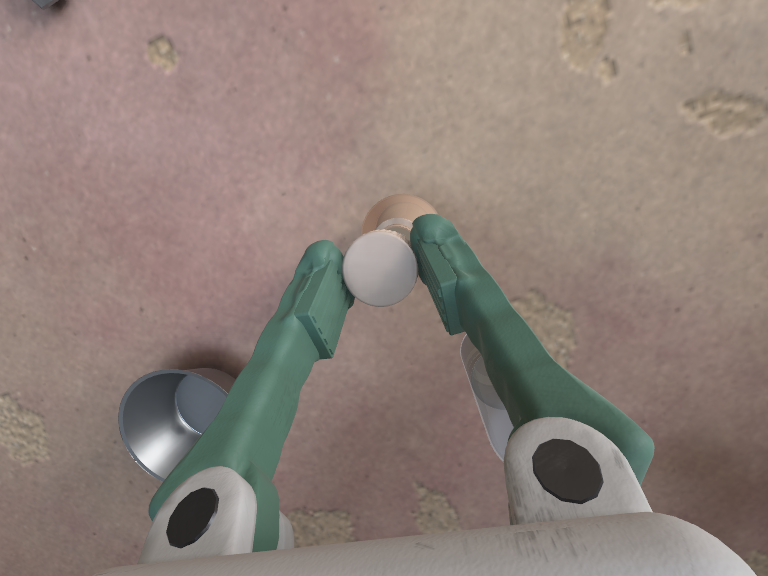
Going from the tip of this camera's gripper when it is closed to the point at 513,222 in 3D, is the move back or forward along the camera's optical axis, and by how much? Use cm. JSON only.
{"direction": "forward", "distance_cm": 23.0}

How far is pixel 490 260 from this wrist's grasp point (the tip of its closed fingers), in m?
0.270

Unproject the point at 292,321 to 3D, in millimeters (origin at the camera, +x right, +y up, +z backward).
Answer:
(-28, -10, -103)

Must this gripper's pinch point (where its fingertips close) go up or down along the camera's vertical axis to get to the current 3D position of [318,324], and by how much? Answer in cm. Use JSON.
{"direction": "down", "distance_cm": 2.3}

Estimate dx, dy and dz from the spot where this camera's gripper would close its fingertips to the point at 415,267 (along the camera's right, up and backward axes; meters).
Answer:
(0.013, -0.003, 0.013)

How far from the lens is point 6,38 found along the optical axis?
36.7 centimetres

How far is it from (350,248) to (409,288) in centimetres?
2.6

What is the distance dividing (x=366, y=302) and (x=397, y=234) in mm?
29

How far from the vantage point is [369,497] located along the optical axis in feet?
1.507

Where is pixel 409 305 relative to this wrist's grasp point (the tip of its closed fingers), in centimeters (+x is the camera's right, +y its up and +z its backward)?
(3.1, -3.2, -26.0)

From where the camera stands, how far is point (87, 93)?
37.3 centimetres

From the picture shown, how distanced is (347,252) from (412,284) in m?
0.027

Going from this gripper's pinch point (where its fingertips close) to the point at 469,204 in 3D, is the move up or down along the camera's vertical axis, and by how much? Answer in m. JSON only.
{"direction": "up", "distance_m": 0.080}

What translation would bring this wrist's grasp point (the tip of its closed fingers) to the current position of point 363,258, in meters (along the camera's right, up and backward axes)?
(-0.007, 0.000, 0.011)

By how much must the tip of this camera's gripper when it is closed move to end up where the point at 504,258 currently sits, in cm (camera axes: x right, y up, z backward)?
(13.6, 2.2, -23.9)

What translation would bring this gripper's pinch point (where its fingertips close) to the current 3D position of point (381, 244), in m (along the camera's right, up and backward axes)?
(0.000, 0.005, 0.013)

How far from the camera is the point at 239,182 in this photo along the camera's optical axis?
38.0 cm

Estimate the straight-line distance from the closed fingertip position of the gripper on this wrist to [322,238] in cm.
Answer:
26.5

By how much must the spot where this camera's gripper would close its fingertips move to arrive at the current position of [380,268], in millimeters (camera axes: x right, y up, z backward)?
(0, -4, 11)

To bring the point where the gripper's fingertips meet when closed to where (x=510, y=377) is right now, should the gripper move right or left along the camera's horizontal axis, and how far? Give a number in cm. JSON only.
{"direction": "right", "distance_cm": 2.7}
